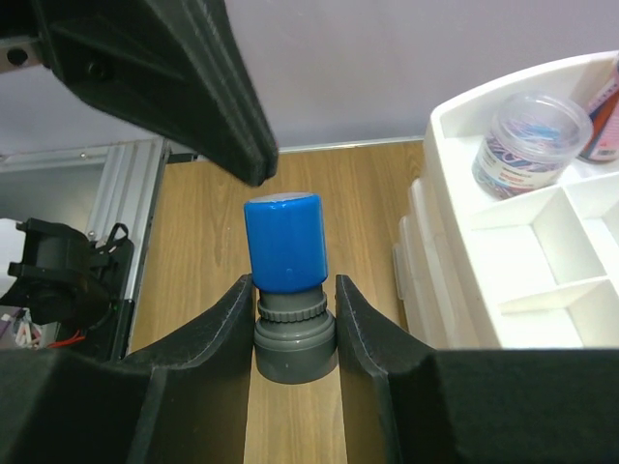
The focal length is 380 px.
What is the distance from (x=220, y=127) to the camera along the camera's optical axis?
0.116 meters

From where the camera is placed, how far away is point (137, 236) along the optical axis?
53.0 cm

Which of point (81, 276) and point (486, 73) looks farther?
point (486, 73)

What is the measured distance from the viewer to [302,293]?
12.9 centimetres

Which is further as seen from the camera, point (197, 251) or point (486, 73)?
point (486, 73)

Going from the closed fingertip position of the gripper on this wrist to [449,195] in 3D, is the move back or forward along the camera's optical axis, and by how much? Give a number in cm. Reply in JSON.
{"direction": "forward", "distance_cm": 11.7}

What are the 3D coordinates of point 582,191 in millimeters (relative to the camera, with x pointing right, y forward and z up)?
(171, 238, 27)

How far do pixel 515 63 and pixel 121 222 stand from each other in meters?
0.611

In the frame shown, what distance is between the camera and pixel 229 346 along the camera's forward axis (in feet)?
0.315

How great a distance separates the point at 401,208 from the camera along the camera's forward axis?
52.8 cm

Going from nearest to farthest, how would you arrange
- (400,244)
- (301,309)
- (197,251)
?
(301,309) → (400,244) → (197,251)

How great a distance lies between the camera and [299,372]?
129mm

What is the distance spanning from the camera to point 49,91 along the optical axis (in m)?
0.544

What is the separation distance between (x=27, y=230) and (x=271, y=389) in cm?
29.3

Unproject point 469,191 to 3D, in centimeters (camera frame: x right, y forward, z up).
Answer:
(11.9, 28.7, 3.2)

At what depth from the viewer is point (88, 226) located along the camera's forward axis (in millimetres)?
545

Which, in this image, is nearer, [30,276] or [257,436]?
[30,276]

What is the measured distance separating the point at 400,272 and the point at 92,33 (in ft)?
1.302

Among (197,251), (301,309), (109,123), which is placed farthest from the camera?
(109,123)

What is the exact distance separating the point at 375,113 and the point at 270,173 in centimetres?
52.2

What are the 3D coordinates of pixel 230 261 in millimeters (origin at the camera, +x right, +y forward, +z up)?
(-108, 504, -36)

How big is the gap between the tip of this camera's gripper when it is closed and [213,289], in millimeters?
360

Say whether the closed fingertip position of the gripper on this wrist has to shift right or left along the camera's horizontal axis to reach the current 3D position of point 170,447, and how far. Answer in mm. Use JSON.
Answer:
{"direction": "left", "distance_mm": 18}

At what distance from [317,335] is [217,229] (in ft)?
1.405

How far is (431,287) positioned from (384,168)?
0.905 ft

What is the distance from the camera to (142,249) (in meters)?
0.520

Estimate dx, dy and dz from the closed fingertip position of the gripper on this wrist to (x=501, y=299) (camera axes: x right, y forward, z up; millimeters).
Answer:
(117, 73, -19)
